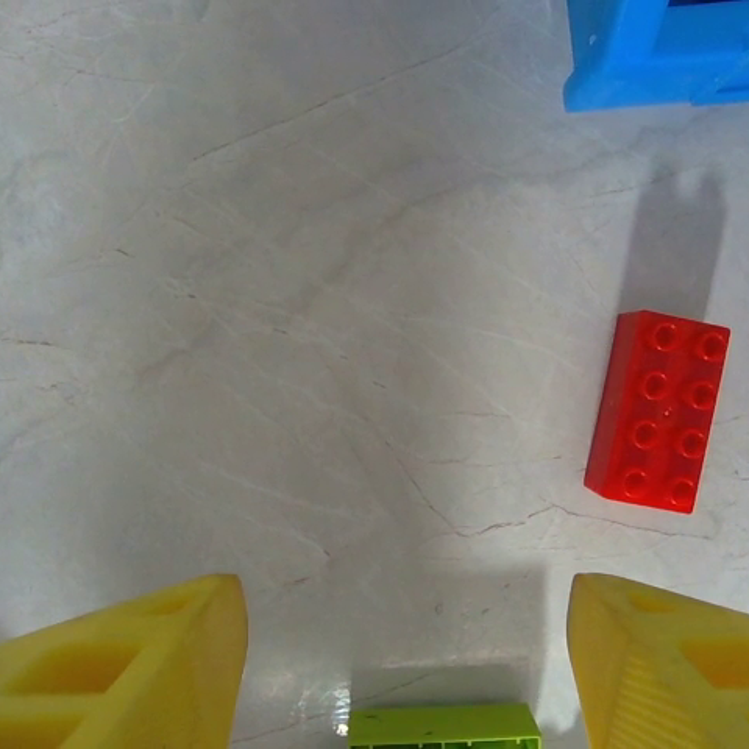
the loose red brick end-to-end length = 6.2 centimeters
